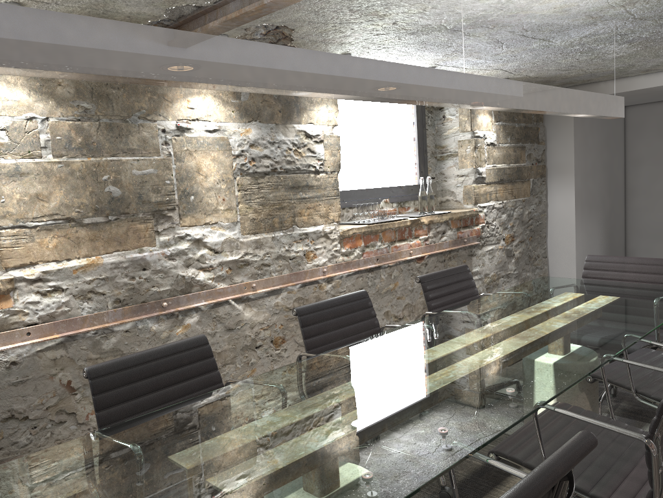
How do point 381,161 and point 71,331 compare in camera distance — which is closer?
point 71,331

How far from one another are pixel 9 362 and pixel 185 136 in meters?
1.35

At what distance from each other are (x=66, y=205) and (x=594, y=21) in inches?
113

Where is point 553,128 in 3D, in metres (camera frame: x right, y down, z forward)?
(2.22, -1.21, 5.74)

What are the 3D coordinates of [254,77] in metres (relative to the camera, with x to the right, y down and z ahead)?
(-0.19, -0.42, 1.42)

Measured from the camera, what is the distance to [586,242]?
591 cm

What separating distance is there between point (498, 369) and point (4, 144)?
2.17 meters

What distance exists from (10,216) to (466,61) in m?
3.01

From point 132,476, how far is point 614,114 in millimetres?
2879

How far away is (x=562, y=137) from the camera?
5687 millimetres

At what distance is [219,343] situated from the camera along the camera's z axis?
125 inches

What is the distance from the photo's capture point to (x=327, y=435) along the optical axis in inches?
60.8

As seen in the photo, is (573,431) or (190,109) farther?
(190,109)

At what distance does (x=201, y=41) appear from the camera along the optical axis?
4.32 ft

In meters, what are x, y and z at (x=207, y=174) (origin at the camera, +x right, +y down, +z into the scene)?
(-0.67, -0.40, 3.09)

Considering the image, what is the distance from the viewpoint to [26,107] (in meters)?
2.46

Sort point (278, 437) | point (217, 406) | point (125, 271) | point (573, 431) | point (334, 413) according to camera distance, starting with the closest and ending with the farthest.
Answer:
point (278, 437) → point (334, 413) → point (217, 406) → point (573, 431) → point (125, 271)

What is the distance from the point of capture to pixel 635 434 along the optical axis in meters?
1.54

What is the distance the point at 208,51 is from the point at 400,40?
216 cm

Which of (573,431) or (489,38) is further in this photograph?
(489,38)

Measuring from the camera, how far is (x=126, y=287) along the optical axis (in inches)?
110

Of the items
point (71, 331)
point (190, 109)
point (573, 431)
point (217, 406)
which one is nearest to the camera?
point (217, 406)

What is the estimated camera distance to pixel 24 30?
1059 millimetres
